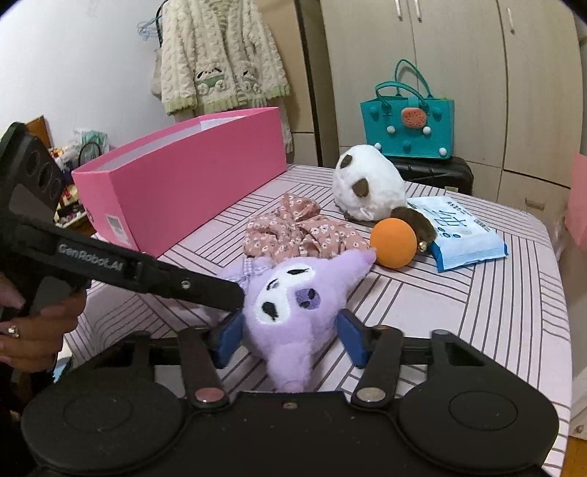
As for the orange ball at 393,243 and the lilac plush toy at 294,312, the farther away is the orange ball.
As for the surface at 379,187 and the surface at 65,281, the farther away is the surface at 379,187.
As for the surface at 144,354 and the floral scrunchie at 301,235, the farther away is the floral scrunchie at 301,235.
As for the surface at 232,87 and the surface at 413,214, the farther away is the surface at 232,87.
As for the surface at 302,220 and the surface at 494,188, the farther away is the surface at 494,188.
